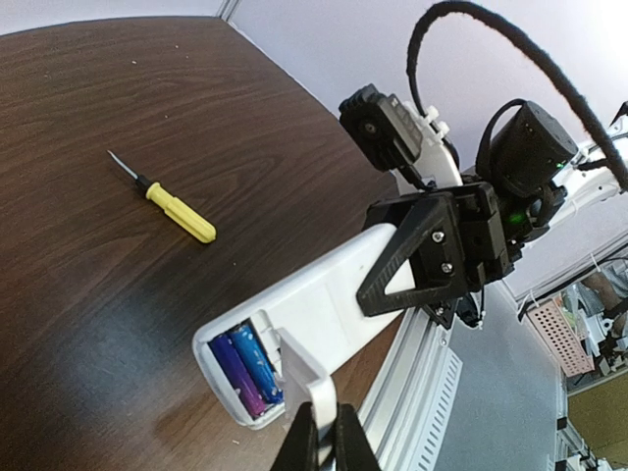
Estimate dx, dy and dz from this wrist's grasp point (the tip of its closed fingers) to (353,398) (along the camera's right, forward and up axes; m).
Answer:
(0.031, 0.219, -0.104)

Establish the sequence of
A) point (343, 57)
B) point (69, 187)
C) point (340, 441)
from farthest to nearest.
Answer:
point (343, 57) → point (69, 187) → point (340, 441)

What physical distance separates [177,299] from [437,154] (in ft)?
0.778

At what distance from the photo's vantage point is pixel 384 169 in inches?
8.26

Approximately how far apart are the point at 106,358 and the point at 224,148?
292 mm

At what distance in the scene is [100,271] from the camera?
23.5cm

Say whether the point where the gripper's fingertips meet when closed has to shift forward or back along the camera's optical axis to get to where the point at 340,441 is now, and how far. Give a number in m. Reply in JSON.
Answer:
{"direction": "back", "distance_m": 0.023}

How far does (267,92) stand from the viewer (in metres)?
0.546

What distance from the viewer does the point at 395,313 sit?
18.9 centimetres

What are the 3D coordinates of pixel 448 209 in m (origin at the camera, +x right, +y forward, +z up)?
(0.076, 0.186, 0.021)

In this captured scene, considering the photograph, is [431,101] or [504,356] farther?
[431,101]

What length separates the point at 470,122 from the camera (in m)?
0.568

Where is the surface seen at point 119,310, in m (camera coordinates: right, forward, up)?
(-0.164, 0.229, -0.053)

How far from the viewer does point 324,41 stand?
618 millimetres

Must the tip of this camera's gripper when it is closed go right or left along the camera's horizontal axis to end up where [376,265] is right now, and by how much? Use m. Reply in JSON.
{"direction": "right", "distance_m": 0.028}

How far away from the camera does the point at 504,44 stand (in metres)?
0.468

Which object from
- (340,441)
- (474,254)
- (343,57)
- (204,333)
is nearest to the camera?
(340,441)

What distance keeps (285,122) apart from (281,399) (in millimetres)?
475

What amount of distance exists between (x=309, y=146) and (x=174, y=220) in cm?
28.6

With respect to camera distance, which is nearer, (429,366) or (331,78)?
(429,366)

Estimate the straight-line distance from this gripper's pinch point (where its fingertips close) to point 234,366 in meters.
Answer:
0.050

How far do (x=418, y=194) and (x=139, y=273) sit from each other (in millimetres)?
236

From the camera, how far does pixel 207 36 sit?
1.806 ft

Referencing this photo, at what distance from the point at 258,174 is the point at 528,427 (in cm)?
62.9

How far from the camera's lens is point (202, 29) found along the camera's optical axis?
557mm

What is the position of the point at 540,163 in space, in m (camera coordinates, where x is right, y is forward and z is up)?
(0.158, 0.198, 0.059)

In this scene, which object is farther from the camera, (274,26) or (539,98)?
(274,26)
